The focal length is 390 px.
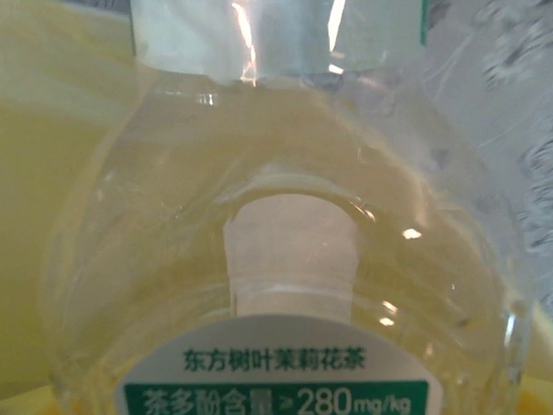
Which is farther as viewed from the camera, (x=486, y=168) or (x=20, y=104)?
(x=486, y=168)

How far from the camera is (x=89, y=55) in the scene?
0.401ft

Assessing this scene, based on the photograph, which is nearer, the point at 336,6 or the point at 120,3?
the point at 336,6

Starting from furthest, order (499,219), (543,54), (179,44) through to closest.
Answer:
1. (499,219)
2. (179,44)
3. (543,54)

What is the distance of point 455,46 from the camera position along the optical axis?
0.127 metres

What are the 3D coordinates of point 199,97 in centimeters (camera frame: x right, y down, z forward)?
(-2.9, -4.1, 14.9)

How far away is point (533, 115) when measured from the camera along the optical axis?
0.433 ft

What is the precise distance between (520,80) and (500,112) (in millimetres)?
13

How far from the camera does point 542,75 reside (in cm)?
12.3

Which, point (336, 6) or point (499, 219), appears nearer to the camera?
point (336, 6)

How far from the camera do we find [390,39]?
13.1 centimetres

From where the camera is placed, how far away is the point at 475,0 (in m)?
0.116

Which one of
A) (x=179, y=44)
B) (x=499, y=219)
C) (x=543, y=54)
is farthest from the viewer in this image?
(x=499, y=219)

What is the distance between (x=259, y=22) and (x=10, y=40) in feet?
0.241

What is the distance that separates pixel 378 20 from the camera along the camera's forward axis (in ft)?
0.415

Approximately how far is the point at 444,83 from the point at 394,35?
0.025 metres

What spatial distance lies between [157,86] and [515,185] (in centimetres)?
14.4

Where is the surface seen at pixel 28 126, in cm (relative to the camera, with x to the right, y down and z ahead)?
(-8.1, -2.6, 13.0)

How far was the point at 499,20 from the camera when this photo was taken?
0.117m

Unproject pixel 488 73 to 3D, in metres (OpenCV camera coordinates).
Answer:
(0.070, -0.044, 0.129)

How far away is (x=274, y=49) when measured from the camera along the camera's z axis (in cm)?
13.5

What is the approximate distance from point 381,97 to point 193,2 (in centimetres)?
7.3
